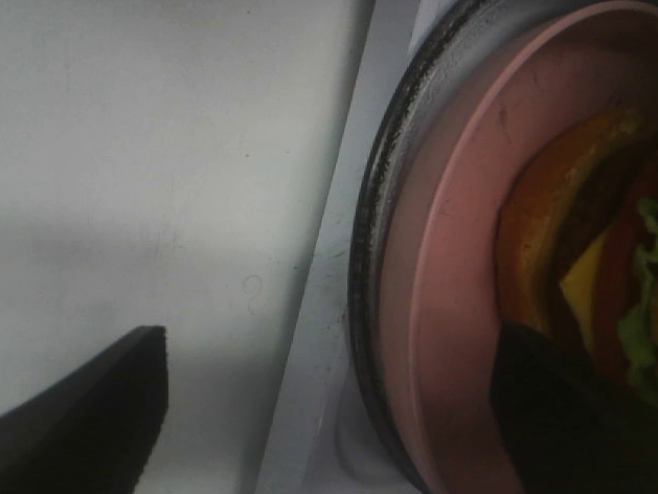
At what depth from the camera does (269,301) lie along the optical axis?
219 mm

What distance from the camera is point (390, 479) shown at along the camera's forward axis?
209 millimetres

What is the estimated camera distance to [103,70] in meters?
0.17

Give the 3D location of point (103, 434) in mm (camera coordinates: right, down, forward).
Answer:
(-38, 31, 90)

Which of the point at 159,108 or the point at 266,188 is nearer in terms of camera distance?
the point at 159,108

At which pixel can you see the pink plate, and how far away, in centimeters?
[435, 312], 18.7 centimeters

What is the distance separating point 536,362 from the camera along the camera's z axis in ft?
0.33

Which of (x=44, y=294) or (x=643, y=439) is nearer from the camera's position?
(x=643, y=439)

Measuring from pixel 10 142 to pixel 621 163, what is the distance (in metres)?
0.20

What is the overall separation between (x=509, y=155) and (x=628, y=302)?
66 mm

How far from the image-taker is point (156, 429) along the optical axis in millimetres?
114

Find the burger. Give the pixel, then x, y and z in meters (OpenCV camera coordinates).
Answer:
[592,269], at (0.080, 0.007, 0.160)

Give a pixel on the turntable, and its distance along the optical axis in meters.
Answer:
(367,281), 0.167 meters

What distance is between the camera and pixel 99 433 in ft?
0.29

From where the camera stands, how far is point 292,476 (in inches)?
7.42

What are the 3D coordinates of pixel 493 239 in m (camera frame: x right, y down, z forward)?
(0.062, -0.003, 0.197)

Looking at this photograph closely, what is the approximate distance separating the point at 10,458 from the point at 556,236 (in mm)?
162

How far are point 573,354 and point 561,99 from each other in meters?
0.09

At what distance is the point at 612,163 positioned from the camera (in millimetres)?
179
